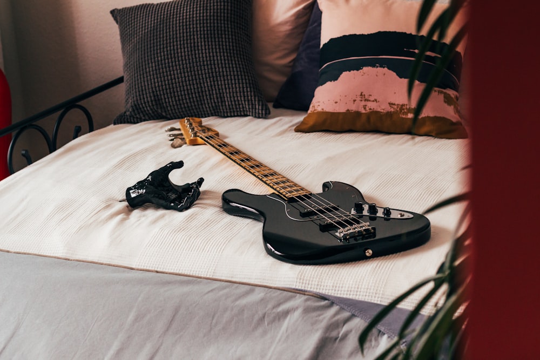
- the bass guitar depth: 9.7ft
- camera range to point (x=38, y=303): 9.1ft
- sensor-to-point (x=34, y=208) distance: 10.7ft
- point (x=317, y=245) depth (from camera): 8.9ft
- point (x=38, y=303) distance from the bass guitar at (x=314, y=212): 3.2ft
- camera range to point (x=226, y=220): 10.0ft
- range point (x=34, y=208) to point (x=226, y=220): 2.6ft
